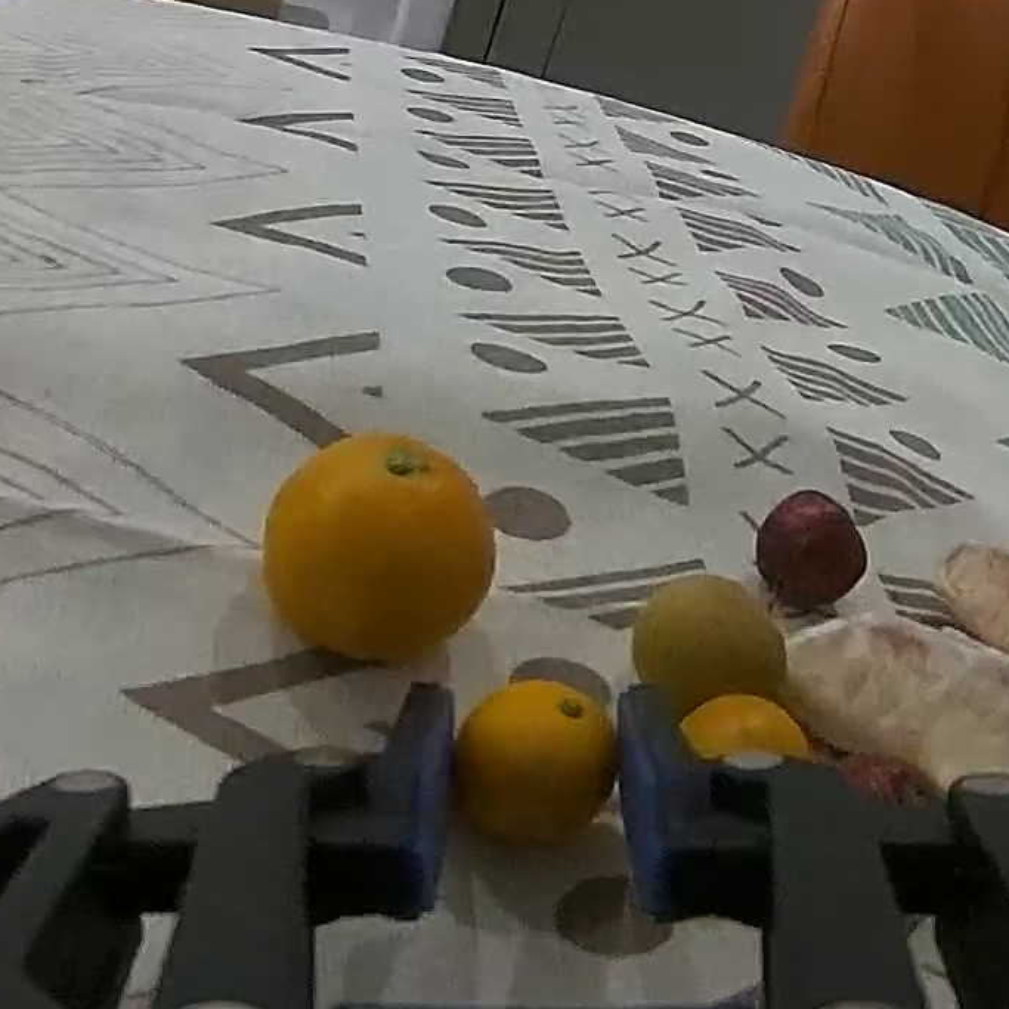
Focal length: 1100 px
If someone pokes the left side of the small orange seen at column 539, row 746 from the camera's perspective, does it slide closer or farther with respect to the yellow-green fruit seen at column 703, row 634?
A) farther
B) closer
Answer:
B)
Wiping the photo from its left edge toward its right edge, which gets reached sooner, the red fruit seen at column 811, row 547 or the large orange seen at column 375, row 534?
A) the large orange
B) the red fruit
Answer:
A)
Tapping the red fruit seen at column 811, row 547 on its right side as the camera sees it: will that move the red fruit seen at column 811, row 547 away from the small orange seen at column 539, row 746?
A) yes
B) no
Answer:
B)
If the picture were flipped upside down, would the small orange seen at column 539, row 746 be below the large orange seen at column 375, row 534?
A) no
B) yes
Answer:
A)
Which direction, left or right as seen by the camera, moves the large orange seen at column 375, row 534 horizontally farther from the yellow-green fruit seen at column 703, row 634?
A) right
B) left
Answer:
B)
